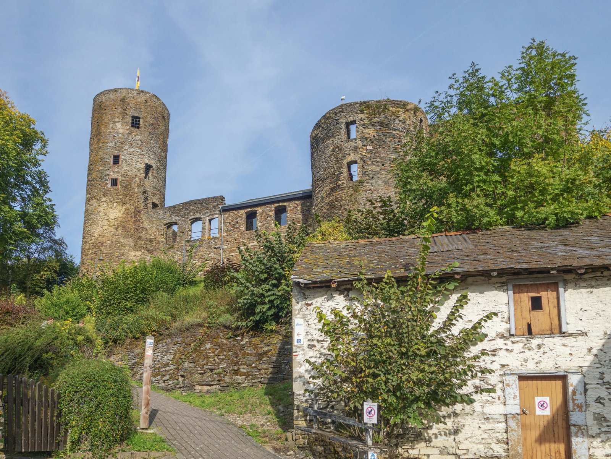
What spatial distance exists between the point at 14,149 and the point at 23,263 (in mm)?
8060

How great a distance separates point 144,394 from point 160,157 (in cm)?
2691

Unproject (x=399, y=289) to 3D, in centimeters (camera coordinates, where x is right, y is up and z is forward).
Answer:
(179, -114, 1023)

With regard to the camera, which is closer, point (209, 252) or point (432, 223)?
point (432, 223)

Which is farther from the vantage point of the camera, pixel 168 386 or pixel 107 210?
pixel 107 210

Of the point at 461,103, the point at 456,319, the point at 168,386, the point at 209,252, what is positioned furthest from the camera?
the point at 209,252

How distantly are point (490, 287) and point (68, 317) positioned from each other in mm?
16244

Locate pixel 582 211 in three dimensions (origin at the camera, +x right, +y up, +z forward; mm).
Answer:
(6517, 413, 12695)

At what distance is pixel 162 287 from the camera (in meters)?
23.3

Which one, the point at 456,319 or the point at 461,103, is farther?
the point at 461,103

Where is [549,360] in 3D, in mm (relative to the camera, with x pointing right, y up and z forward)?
(4497, -2416, 9953)

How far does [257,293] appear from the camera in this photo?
17.0 meters

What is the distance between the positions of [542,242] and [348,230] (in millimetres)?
9253

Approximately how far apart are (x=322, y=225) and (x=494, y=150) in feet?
25.4

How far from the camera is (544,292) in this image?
10352 mm

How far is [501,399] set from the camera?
9.95m

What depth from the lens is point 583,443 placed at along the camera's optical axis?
9.53 meters

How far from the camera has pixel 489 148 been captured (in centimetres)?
1675

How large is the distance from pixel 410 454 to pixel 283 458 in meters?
2.36

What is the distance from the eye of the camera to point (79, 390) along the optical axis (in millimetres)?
9078

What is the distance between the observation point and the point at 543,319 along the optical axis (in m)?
10.2

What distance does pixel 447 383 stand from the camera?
9430 millimetres

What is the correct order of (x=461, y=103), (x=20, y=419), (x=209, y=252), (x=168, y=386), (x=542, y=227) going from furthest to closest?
(x=209, y=252)
(x=461, y=103)
(x=168, y=386)
(x=542, y=227)
(x=20, y=419)
